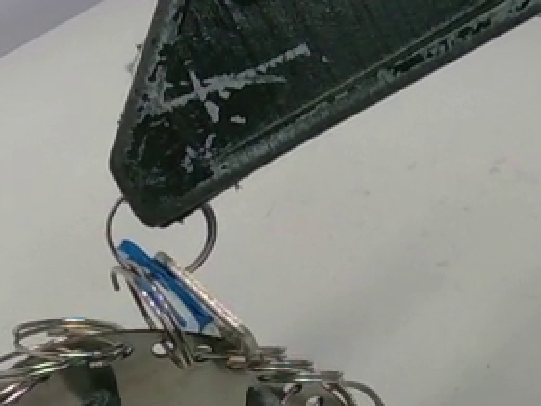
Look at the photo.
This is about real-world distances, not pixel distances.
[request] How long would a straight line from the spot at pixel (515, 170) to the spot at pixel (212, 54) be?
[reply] The distance is about 381mm.
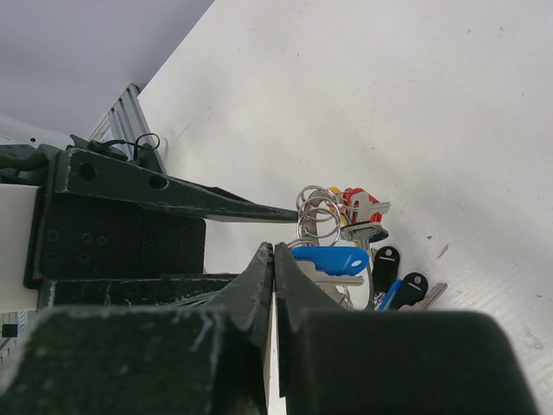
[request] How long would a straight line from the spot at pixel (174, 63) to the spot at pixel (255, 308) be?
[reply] The distance is about 672mm.
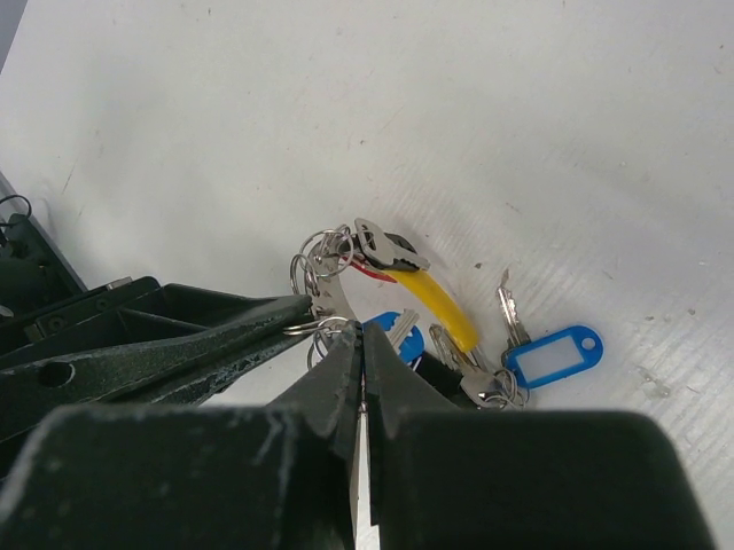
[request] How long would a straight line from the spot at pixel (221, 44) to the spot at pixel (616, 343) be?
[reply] The distance is about 350mm.
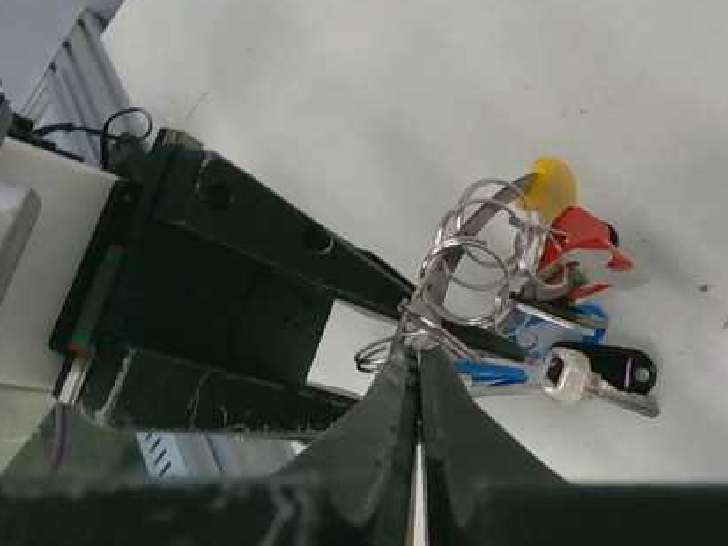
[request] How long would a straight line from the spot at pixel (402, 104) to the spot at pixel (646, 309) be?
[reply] The distance is about 201mm.
